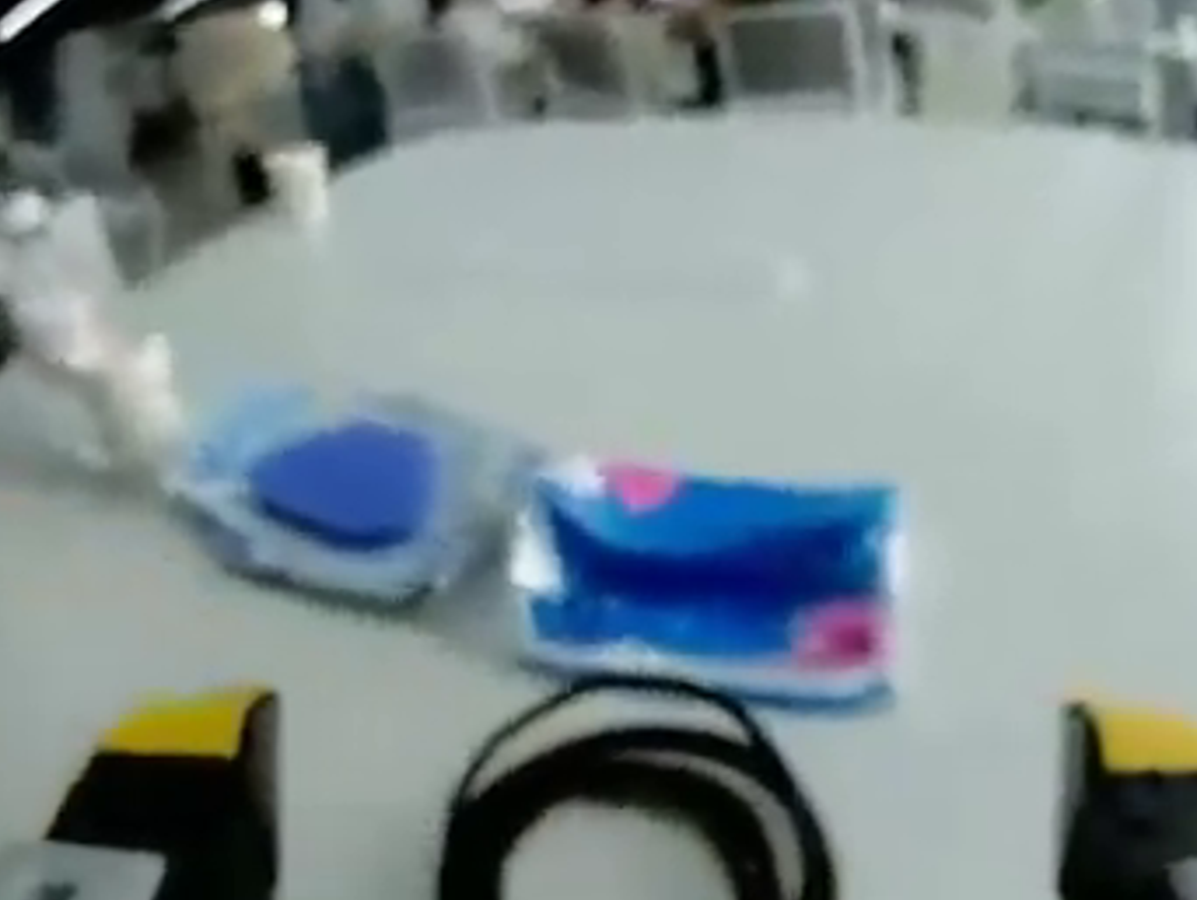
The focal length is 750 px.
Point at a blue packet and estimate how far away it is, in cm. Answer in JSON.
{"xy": [750, 590], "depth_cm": 25.4}
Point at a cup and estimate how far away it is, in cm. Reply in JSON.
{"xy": [299, 162], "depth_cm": 78.8}
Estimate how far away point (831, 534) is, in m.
0.24
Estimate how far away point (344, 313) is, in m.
0.54
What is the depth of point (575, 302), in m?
0.51
